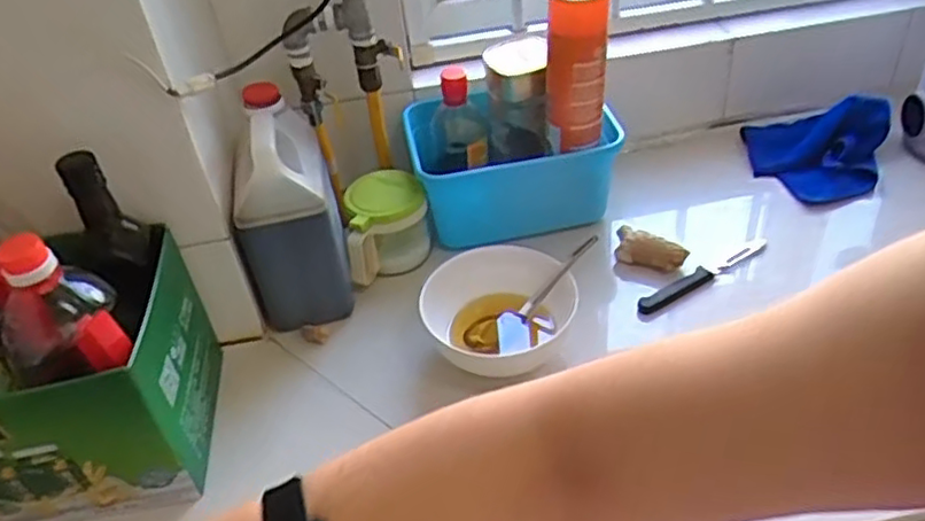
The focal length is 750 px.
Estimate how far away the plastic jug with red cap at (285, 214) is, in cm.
79.5
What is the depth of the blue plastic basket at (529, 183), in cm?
87.7
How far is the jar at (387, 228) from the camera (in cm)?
84.9
